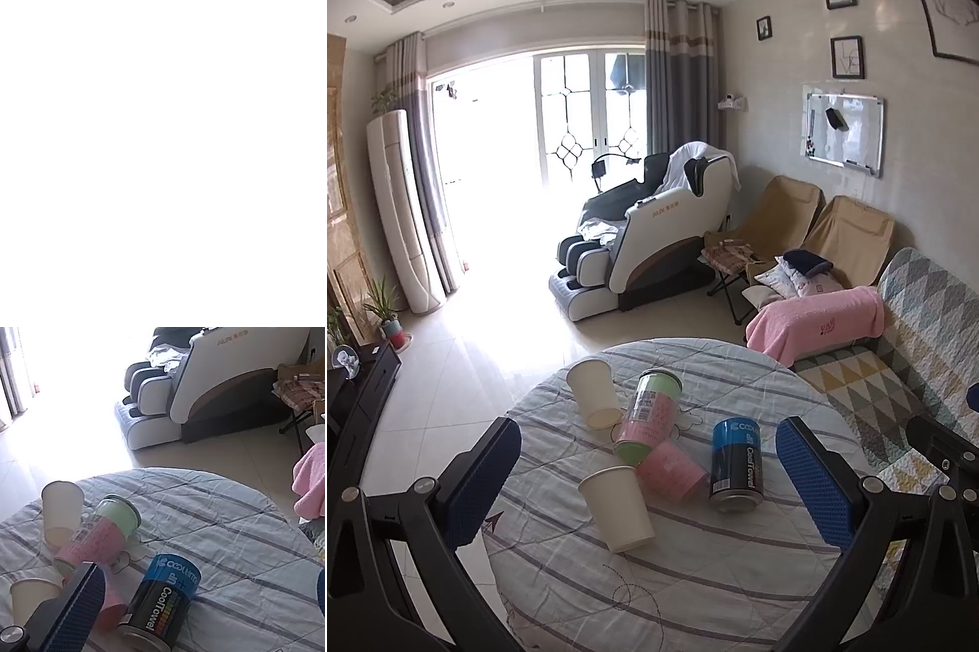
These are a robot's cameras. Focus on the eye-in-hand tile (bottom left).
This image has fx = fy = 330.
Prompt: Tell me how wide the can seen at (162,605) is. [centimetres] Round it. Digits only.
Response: 6

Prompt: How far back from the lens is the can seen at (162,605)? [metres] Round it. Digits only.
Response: 0.32

